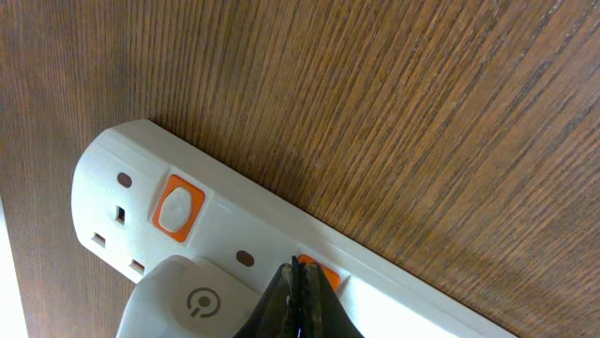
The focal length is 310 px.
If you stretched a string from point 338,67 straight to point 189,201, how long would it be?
6.8 cm
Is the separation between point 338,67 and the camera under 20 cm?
Yes
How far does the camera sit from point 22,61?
15.1 cm
